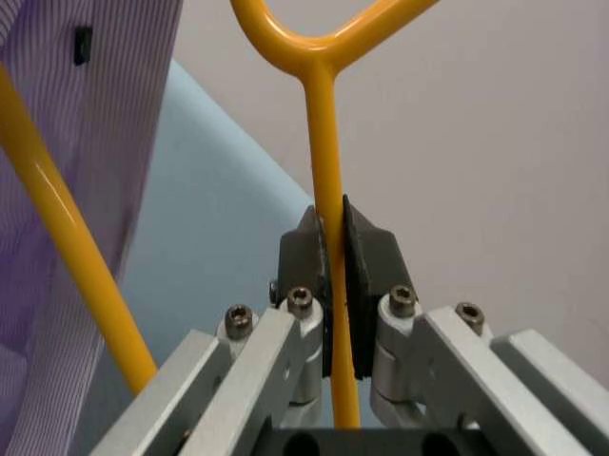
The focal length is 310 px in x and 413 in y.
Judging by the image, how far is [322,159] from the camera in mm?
117

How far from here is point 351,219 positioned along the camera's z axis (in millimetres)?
115

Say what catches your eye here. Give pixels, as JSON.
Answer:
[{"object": "thin orange wire hanger", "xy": [321, 142]}]

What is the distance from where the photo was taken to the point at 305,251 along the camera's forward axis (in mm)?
103

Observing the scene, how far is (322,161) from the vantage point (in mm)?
117

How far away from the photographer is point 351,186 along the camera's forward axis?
2.050ft

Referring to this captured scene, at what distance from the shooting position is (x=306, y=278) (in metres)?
0.094
